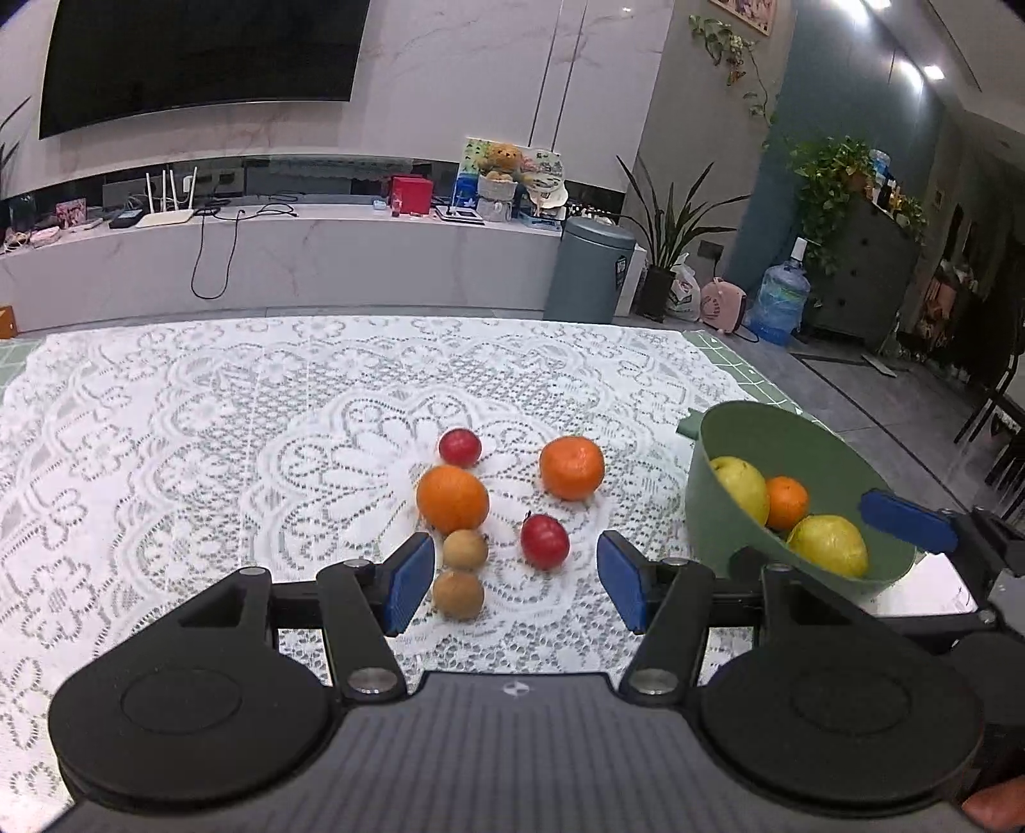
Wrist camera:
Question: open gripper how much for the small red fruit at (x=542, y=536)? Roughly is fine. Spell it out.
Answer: One inch.

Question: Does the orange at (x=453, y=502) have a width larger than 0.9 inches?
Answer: Yes.

